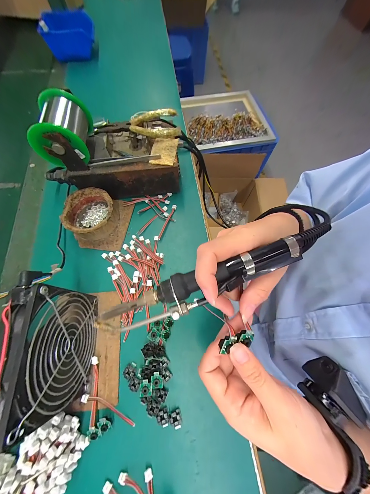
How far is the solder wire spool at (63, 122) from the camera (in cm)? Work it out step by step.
Edges: (60, 88), (60, 166)
Physical size ≈ 11.4 cm
Apparent size = 166 − 88 = 78 px
Focal length ≈ 180 px
Depth = focal length × physical size ÷ apparent size = 180 × 11.4 ÷ 78 = 26.3 cm
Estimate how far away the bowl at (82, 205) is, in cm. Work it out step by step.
Edges: (62, 211), (112, 211)
Physical size ≈ 8.7 cm
Apparent size = 112 − 62 = 50 px
Depth = focal length × physical size ÷ apparent size = 180 × 8.7 ÷ 50 = 31.3 cm
